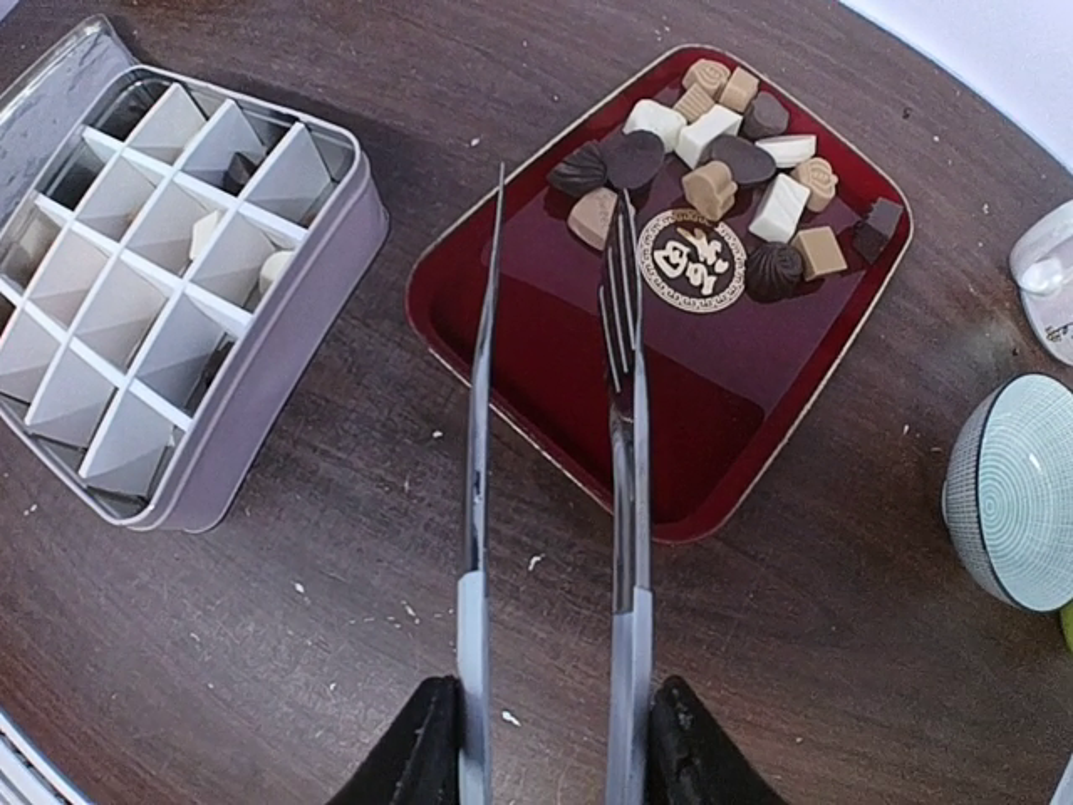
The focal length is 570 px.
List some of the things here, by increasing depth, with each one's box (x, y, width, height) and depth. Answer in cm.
- white compartment box: [0, 67, 387, 465]; 23.2 cm
- light brown chocolate: [682, 161, 56, 60]; 24.5 cm
- dark brown chocolate: [744, 243, 61, 61]; 24.6 cm
- dark brown chocolate: [547, 141, 60, 57]; 24.6 cm
- dark brown chocolate: [853, 198, 51, 65]; 24.6 cm
- light brown chocolate: [791, 226, 56, 56]; 24.7 cm
- red tray: [407, 47, 505, 495]; 24.9 cm
- dark brown chocolate: [600, 129, 66, 62]; 25.2 cm
- white chocolate: [748, 174, 62, 69]; 25.4 cm
- dark brown chocolate: [708, 134, 68, 54]; 25.5 cm
- white chocolate: [676, 106, 67, 63]; 25.8 cm
- white chocolate: [754, 134, 62, 35]; 25.9 cm
- white chocolate: [622, 99, 65, 55]; 26.0 cm
- light brown chocolate: [791, 158, 47, 55]; 26.0 cm
- light brown chocolate: [672, 84, 44, 40]; 26.4 cm
- dark brown chocolate: [741, 92, 49, 47]; 26.6 cm
- light brown chocolate: [719, 67, 40, 47]; 26.6 cm
- light brown chocolate: [682, 59, 49, 40]; 26.7 cm

